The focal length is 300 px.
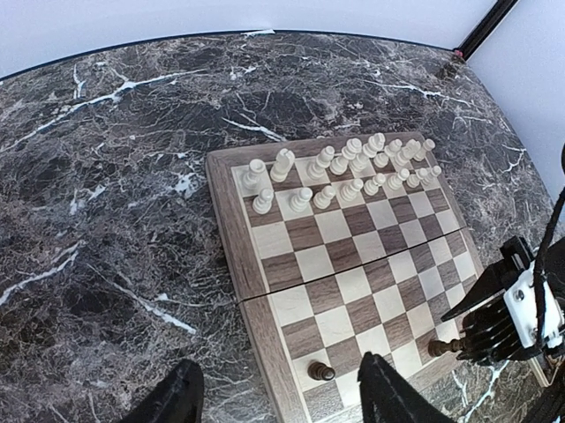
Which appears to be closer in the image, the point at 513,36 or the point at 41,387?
the point at 41,387

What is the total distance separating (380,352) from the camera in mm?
245

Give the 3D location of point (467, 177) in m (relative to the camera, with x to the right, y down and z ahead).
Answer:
(0.299, -0.055, 0.404)

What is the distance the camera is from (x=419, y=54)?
0.526 meters

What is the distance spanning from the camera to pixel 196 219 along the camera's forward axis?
28.0cm

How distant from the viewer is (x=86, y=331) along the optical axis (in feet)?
0.706

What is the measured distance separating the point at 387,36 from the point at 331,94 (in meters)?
0.308

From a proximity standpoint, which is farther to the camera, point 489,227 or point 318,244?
point 489,227

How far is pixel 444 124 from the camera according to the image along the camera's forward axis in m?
0.441

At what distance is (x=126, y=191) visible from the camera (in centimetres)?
27.3

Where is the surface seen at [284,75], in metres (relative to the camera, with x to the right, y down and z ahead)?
(0.013, -0.189, 0.388)

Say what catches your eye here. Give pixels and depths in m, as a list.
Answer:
- dark pawn (320, 371): 0.208 m

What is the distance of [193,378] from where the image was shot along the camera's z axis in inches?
3.06

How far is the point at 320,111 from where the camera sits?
375 millimetres

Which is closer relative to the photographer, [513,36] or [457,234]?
[457,234]

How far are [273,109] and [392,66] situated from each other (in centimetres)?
27.6

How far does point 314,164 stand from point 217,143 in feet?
0.361

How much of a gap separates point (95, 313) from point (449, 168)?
0.479 metres
